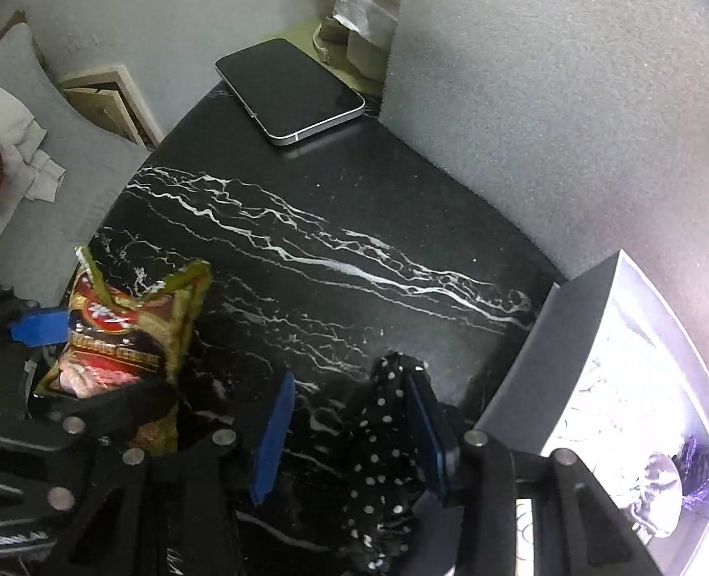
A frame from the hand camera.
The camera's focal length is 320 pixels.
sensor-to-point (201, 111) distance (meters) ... 0.198
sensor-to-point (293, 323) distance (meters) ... 0.149
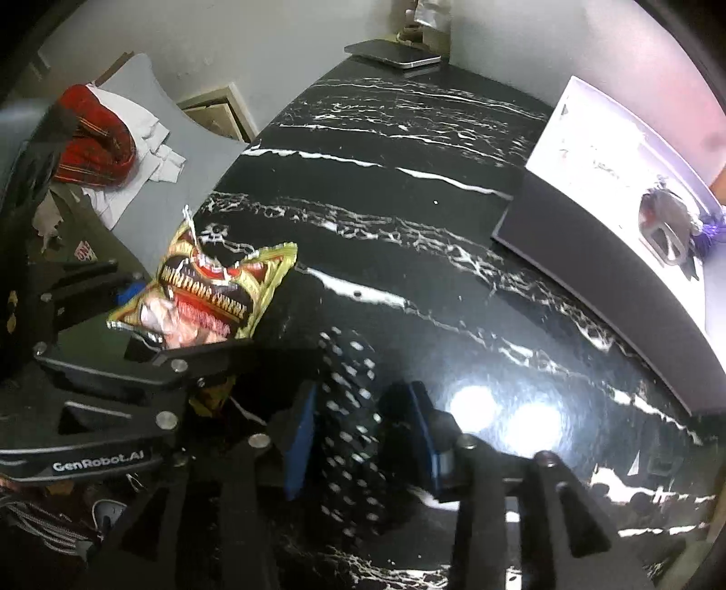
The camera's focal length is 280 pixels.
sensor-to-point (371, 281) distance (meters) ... 0.149
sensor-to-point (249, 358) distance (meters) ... 0.127
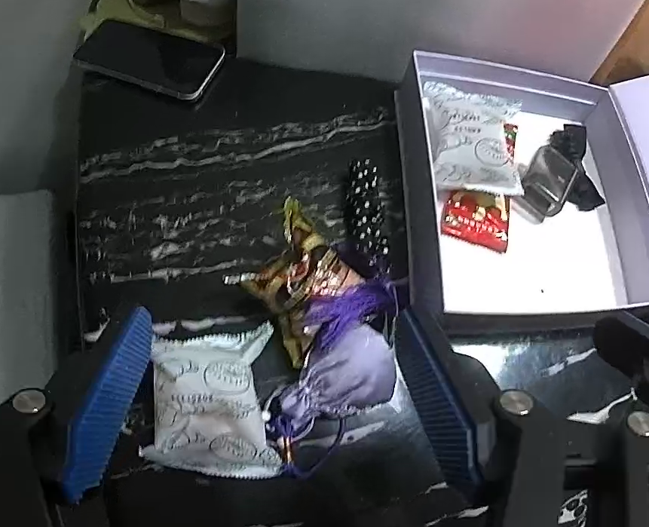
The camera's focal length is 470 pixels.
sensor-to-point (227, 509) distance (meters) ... 0.310
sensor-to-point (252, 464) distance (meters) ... 0.306
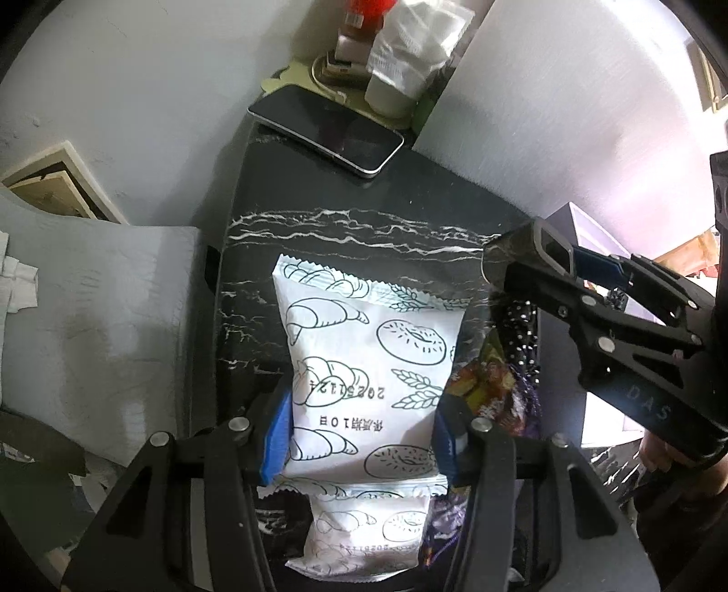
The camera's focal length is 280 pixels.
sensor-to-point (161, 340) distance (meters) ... 0.452
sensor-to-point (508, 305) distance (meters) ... 0.225
